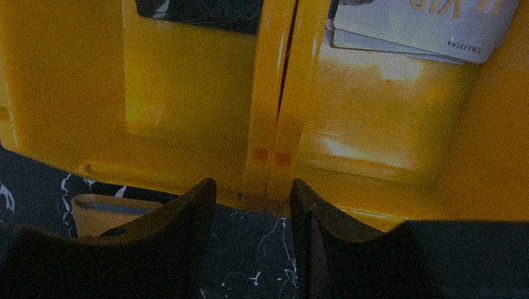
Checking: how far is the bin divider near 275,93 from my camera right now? 107 millimetres
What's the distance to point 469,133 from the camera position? 156 millimetres
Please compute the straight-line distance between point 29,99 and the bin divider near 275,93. 116 millimetres
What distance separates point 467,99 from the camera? 161 millimetres
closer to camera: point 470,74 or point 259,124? Point 259,124
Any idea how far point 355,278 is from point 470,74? 162 millimetres
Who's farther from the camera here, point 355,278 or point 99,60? Point 99,60
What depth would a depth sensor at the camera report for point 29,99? 125 millimetres
